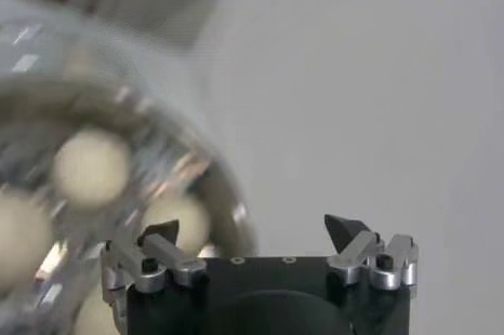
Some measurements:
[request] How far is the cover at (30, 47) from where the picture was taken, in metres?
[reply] around 0.630 m
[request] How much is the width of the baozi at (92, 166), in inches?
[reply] around 2.9 in
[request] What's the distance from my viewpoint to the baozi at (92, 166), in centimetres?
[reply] around 34.8 cm
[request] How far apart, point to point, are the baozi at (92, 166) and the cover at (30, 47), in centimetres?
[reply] around 41.1 cm
